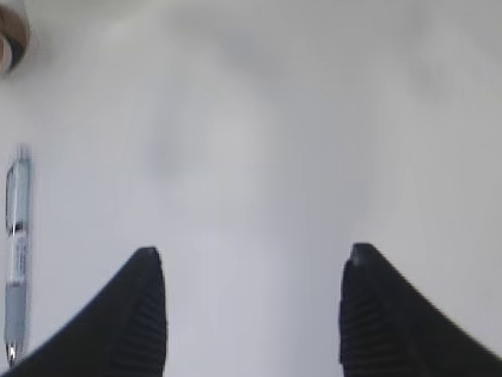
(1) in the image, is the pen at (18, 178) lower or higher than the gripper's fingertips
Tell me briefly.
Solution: The pen at (18, 178) is higher in the image.
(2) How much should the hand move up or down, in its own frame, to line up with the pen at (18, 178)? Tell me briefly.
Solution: Move the gripper 12.0 cm down.
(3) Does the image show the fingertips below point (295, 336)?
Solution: No.
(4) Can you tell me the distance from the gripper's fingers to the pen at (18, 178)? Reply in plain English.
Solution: Straight-line range from the fingertips to the pen at (18, 178): 32.9 cm.
